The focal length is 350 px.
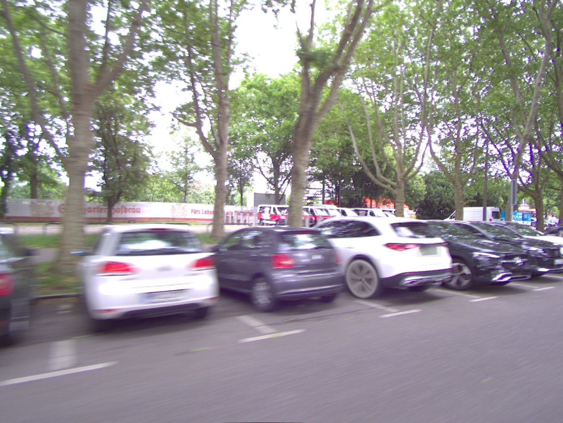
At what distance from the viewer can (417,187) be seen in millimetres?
54773

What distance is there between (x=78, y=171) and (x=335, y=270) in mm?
6775

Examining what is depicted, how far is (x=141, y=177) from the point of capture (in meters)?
34.2

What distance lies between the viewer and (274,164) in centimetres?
4567

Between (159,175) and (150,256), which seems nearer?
(150,256)

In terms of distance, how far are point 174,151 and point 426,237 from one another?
150 ft

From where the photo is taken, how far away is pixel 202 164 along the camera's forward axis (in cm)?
4767

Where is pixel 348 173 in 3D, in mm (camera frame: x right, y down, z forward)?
(9503, -5174, 49525)

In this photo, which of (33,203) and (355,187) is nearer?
(33,203)

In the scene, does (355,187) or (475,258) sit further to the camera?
(355,187)

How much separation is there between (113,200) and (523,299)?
115 feet

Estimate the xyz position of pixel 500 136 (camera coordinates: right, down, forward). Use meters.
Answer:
(24.06, -7.89, 39.32)

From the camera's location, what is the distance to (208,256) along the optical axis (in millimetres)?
5291

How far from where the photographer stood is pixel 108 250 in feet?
14.4

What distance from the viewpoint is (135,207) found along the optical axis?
3746 cm

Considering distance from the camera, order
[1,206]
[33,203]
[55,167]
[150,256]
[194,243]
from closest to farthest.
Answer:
[150,256], [194,243], [1,206], [33,203], [55,167]

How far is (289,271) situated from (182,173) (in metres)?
46.0

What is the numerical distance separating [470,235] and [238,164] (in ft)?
139

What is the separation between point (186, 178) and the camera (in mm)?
49665

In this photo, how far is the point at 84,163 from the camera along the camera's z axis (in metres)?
8.57

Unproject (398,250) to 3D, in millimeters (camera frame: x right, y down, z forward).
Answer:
(2202, 697, 6629)

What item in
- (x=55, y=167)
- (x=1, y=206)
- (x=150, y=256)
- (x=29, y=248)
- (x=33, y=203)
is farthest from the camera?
(x=55, y=167)

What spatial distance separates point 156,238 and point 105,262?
1.11 metres
